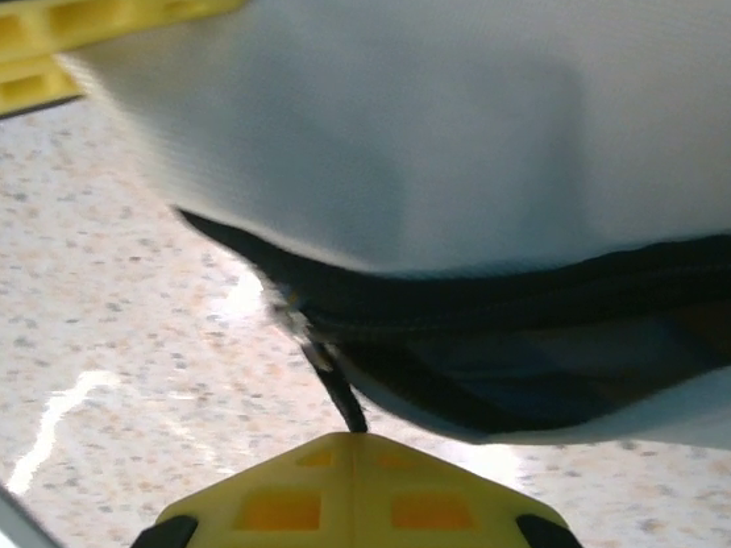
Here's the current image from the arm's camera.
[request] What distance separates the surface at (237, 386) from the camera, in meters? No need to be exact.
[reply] It's 0.16 meters away.
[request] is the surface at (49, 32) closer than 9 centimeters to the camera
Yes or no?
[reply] Yes
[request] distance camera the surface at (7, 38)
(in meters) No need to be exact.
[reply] Depth: 0.06 meters.
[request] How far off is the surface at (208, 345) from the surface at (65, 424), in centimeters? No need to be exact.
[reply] I'd say 8 centimeters.
